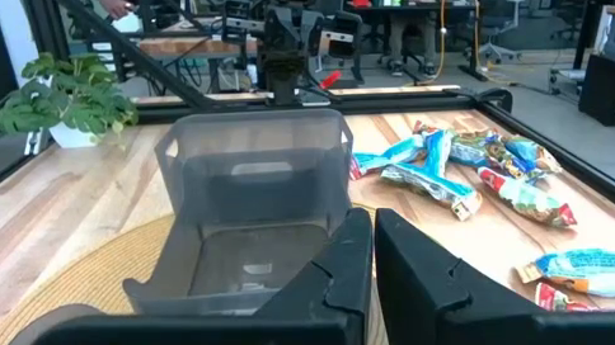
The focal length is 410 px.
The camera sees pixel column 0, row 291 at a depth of 14.2 in.
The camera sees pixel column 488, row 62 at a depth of 203.3 in.
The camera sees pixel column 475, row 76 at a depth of 182.7 in.
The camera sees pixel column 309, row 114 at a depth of 20.4 in.
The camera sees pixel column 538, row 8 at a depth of 185.0 in.
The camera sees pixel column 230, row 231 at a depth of 16.6 in.
